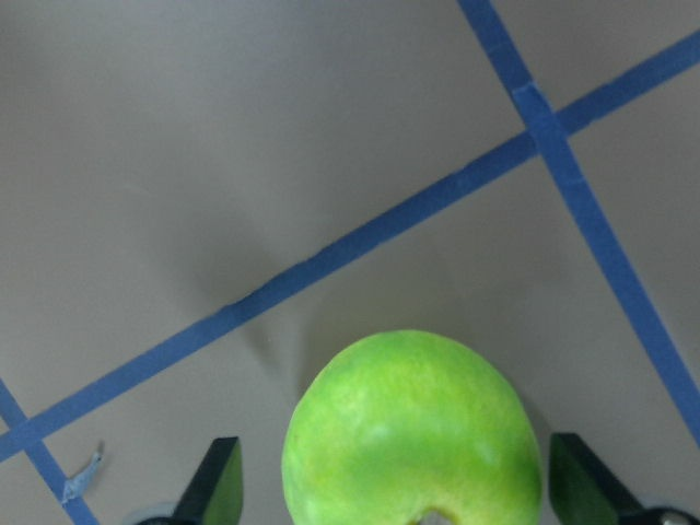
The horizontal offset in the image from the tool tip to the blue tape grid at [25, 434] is 0.149 metres to the left.
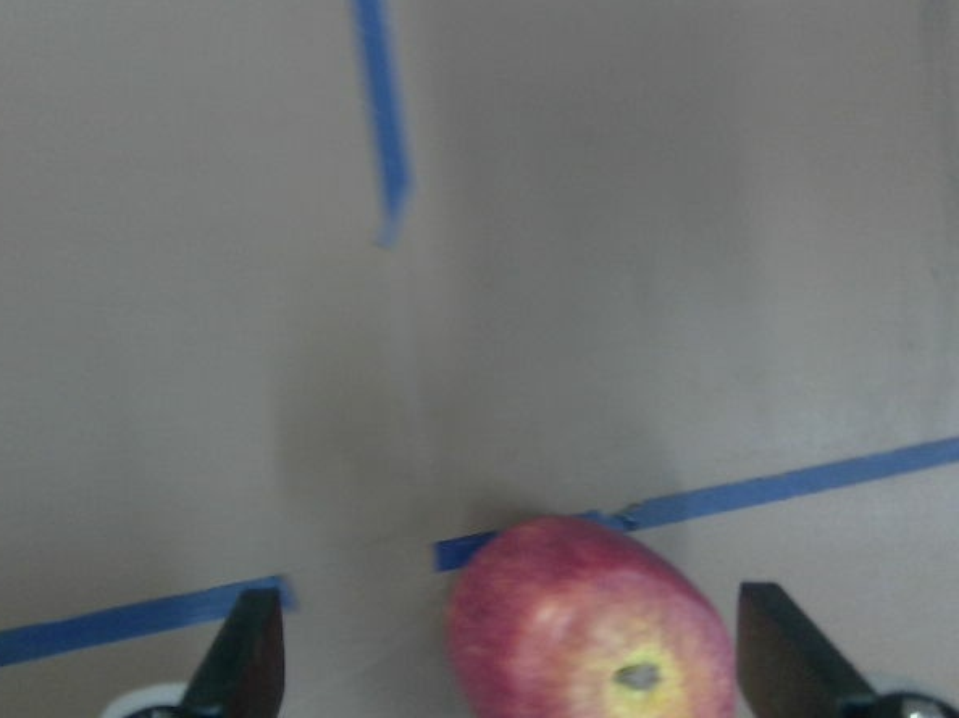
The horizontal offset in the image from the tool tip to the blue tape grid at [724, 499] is 0.087 metres to the right.
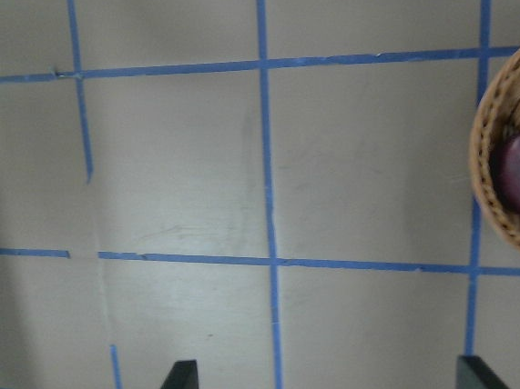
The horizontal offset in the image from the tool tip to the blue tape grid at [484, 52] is 0.184 metres to the right.
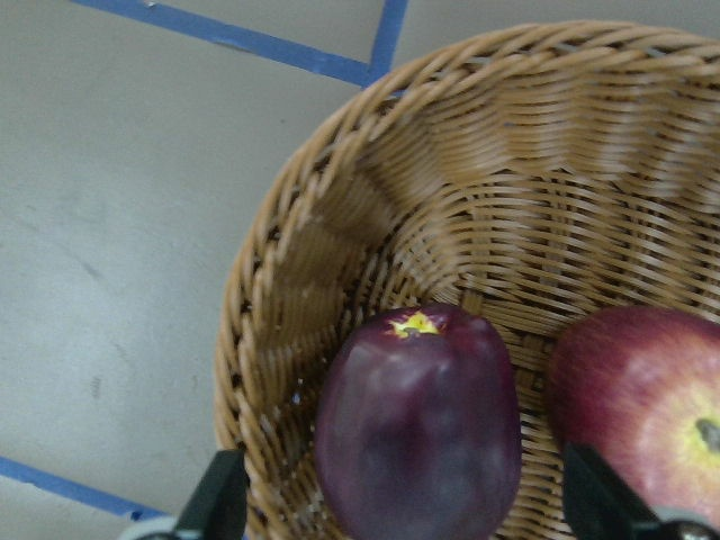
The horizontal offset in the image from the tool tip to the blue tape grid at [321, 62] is 0.030 metres to the left.
